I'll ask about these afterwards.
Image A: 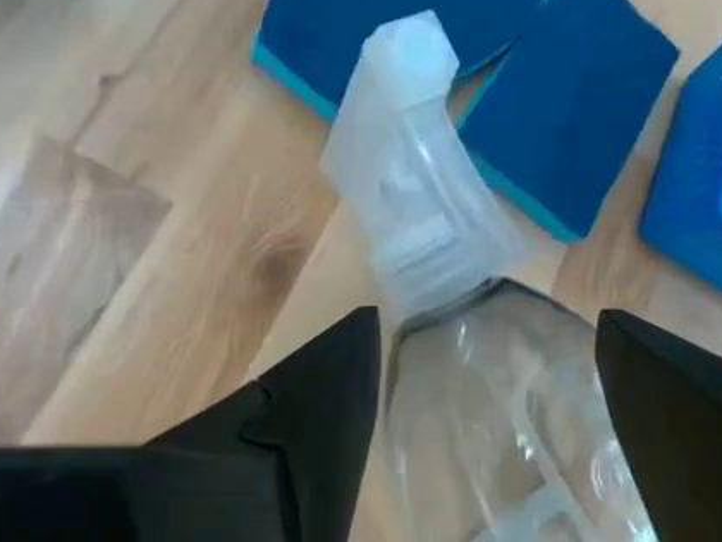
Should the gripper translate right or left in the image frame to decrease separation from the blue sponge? right
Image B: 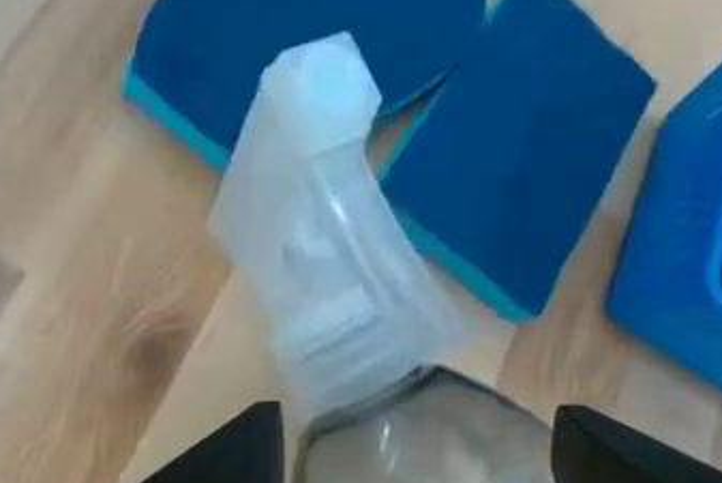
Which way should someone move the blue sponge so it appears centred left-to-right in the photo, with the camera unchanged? left
